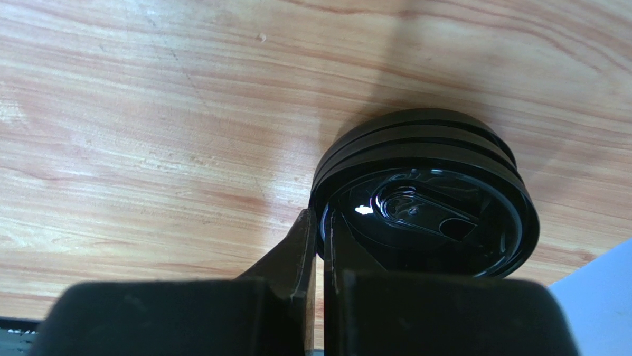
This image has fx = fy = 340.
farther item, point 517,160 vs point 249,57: point 517,160
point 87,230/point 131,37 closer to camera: point 131,37
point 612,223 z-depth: 20 cm
